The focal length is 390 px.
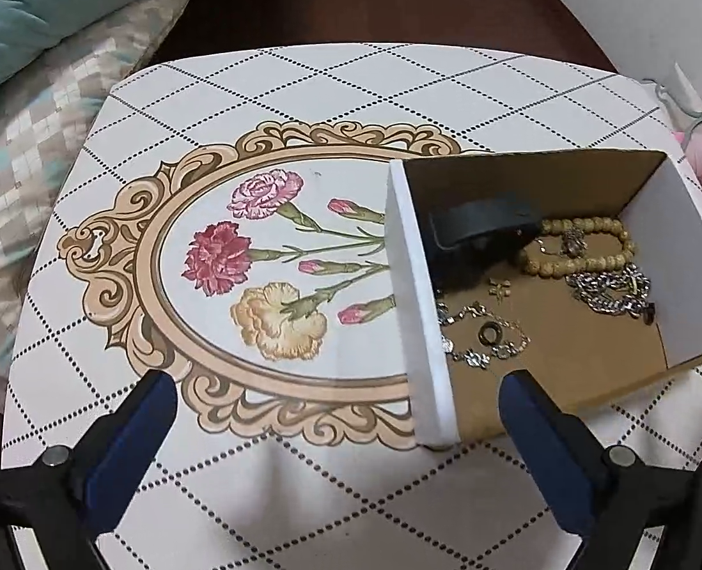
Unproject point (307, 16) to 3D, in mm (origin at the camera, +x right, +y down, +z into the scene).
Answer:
(-134, -859, 1044)

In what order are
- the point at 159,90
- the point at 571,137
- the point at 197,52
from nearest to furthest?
the point at 571,137 → the point at 159,90 → the point at 197,52

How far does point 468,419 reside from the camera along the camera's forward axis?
0.188 m

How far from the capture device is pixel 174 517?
0.169 metres

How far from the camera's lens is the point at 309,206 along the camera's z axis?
0.786 ft

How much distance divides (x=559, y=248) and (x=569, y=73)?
210mm

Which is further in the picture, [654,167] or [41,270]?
[41,270]

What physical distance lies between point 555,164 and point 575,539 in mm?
206

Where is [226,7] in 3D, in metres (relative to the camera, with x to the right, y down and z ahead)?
(-0.442, -0.994, 1.101)

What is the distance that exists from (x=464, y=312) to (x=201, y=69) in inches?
11.98

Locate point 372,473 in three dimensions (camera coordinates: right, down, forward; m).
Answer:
(0.011, 0.094, 0.180)

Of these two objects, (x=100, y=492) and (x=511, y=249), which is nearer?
(x=100, y=492)

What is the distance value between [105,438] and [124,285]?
176 mm

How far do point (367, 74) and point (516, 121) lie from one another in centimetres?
12.6

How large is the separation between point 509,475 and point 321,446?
0.099 meters

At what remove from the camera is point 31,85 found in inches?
10.82

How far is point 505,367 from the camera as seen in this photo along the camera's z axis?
7.76 inches

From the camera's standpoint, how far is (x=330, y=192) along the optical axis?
24.4 centimetres

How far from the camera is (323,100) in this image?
0.909 feet

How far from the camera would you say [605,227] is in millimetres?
221

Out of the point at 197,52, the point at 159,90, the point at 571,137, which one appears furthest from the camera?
the point at 197,52

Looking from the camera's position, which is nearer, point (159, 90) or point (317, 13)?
point (159, 90)

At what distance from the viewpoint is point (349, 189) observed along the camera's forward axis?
0.244m
